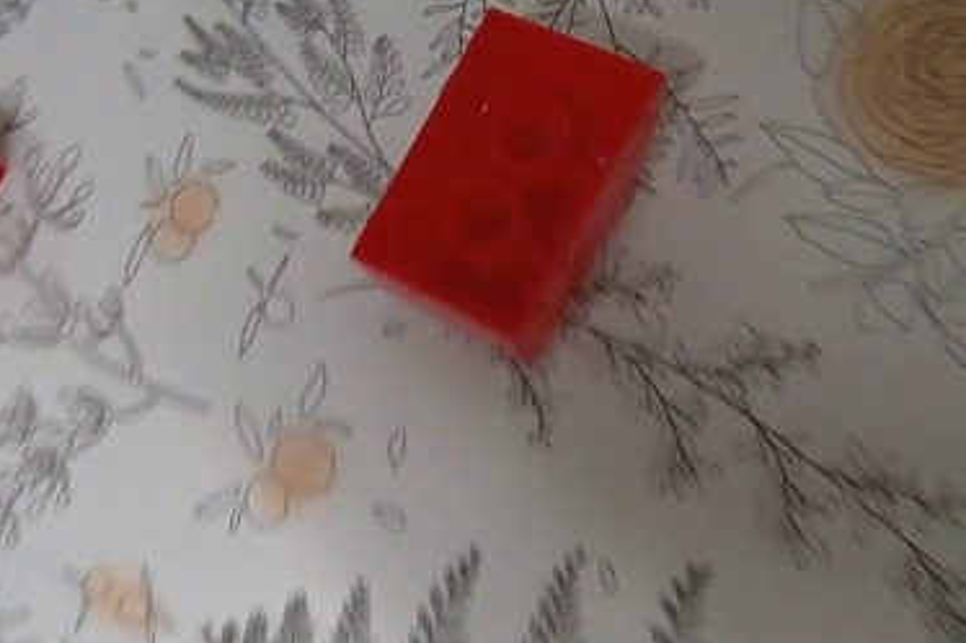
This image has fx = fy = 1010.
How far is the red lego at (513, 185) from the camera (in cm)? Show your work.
True span ≈ 4.7 cm
Edge pixels: (443, 311), (591, 48)
Span in pixels = sqrt((591 - 443)^2 + (311 - 48)^2) = 302 px
Depth = focal length * true span / span in pixels = 1010 * 4.7 / 302 = 15.7 cm
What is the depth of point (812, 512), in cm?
16.1
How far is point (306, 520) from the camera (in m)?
0.18
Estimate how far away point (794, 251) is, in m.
0.17
